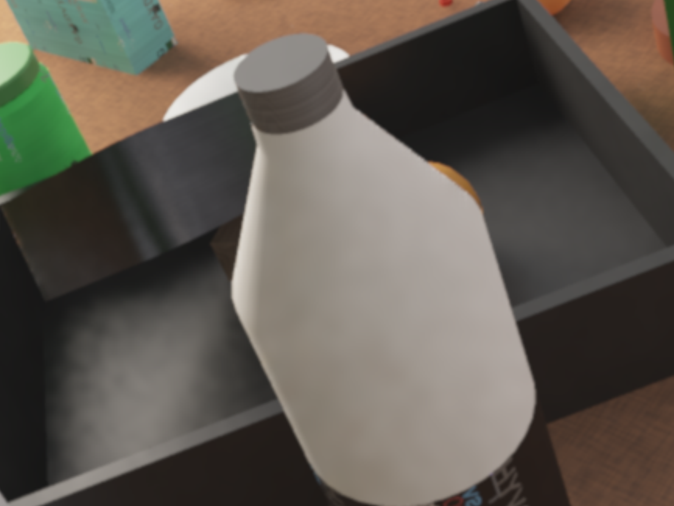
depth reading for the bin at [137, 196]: 23.9 in.
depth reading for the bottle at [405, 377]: 15.2 in.
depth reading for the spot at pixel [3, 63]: 32.5 in.
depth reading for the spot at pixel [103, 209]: 24.5 in.
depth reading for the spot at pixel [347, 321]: 14.7 in.
